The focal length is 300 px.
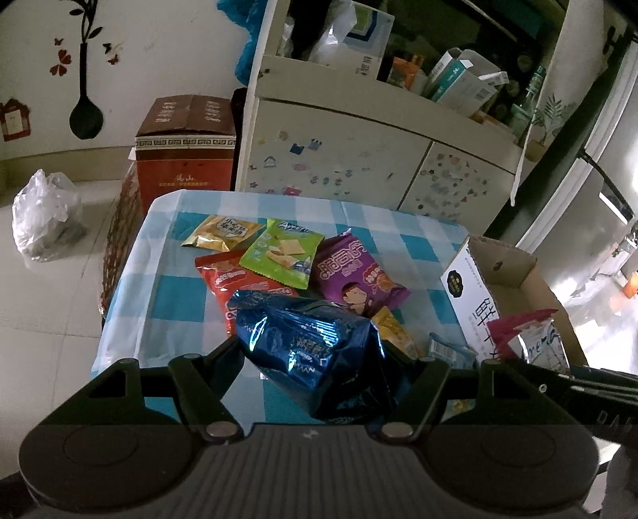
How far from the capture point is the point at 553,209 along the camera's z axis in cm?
46.3

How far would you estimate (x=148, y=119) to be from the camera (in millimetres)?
502

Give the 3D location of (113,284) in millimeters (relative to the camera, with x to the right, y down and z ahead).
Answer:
(-421, 23, 535)

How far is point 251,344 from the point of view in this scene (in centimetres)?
12.2

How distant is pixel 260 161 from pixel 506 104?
0.495 meters

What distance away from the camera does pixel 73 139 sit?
63.8cm

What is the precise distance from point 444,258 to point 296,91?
12.97 inches

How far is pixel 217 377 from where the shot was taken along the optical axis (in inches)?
4.22

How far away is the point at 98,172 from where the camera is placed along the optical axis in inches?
29.16

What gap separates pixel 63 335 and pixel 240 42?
0.813 meters

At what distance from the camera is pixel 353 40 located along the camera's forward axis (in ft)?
0.964

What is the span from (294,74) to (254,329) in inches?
12.52

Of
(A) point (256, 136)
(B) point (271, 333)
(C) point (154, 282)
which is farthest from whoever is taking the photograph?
(A) point (256, 136)

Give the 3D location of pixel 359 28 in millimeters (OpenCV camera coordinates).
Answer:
(62, -316, 282)

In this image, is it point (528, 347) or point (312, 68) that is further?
point (312, 68)

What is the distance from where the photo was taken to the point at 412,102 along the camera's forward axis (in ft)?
1.137

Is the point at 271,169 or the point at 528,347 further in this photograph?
the point at 271,169

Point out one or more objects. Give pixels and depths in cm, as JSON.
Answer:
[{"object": "crinkled blue foil snack bag", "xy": [309, 351], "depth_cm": 11.1}, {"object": "counter", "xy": [172, 295], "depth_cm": 27.8}]
